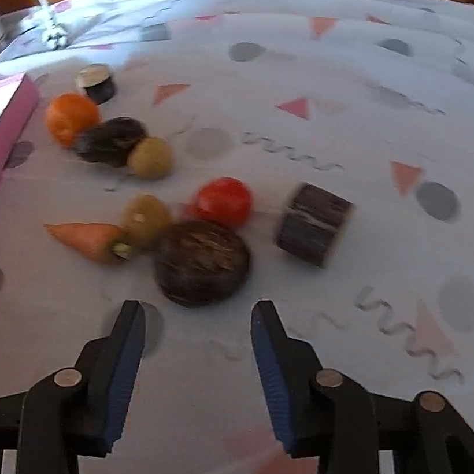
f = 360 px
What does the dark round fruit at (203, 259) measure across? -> Around 4.4cm.
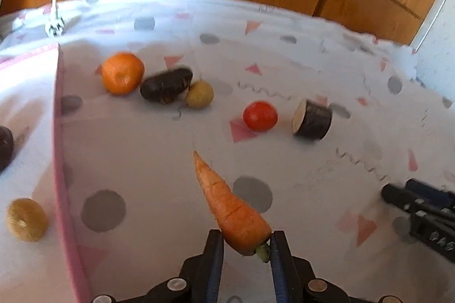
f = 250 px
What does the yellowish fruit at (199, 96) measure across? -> Around 2.3cm.
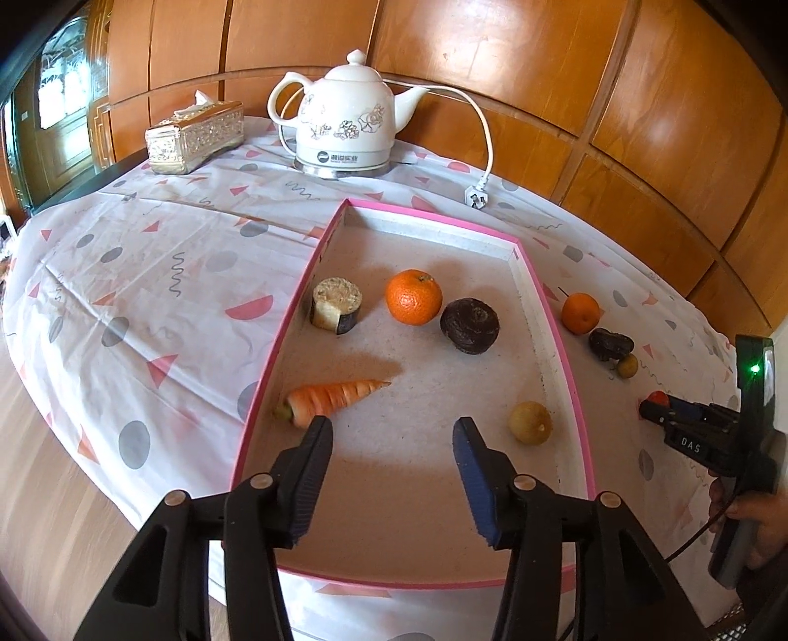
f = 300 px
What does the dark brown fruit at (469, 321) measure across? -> Around 4.1cm.
